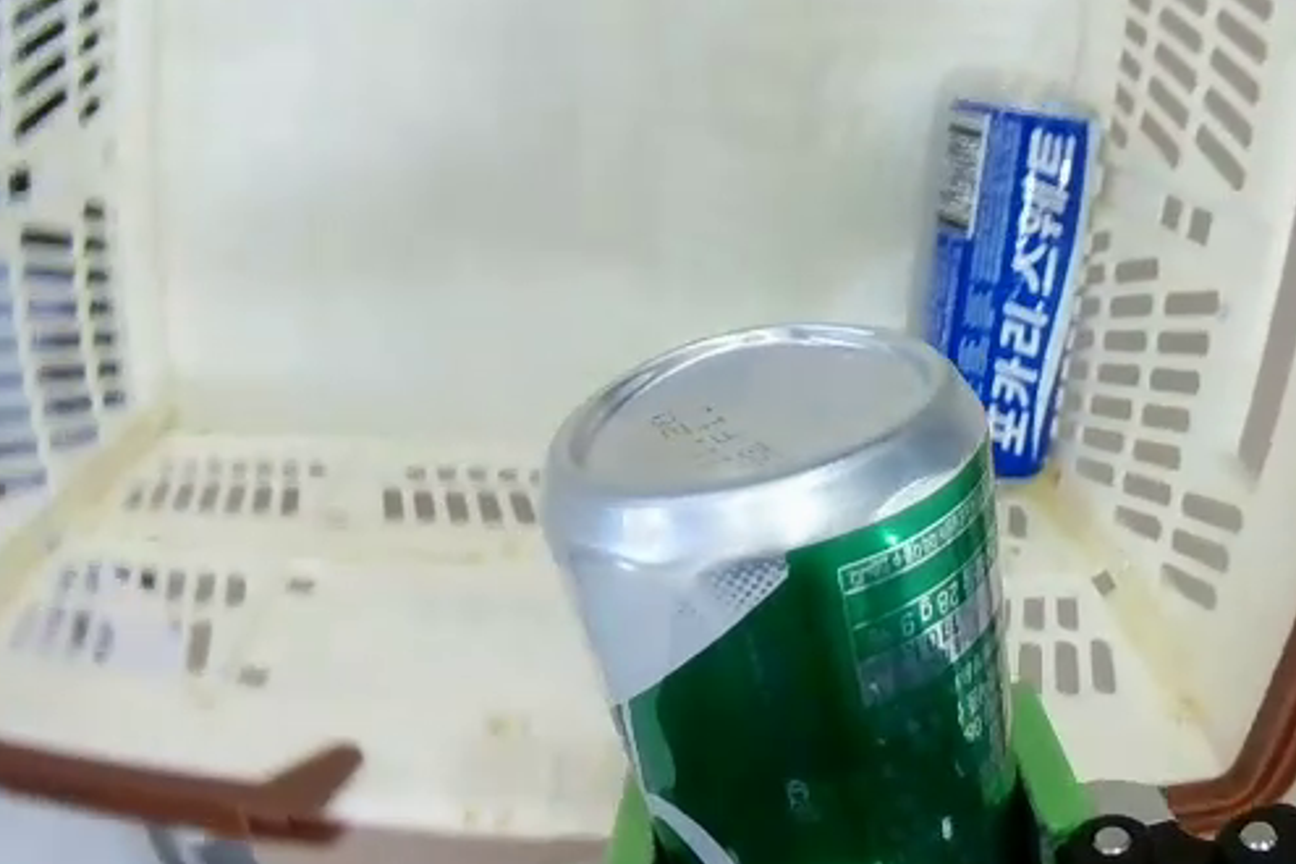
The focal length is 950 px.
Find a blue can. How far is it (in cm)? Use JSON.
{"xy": [1014, 286], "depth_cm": 30.8}
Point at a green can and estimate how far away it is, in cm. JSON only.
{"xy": [805, 627], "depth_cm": 9.6}
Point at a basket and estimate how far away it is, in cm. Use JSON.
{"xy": [608, 77], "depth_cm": 30.3}
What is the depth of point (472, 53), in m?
0.293
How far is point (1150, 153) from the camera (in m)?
0.273
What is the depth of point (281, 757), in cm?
19.7
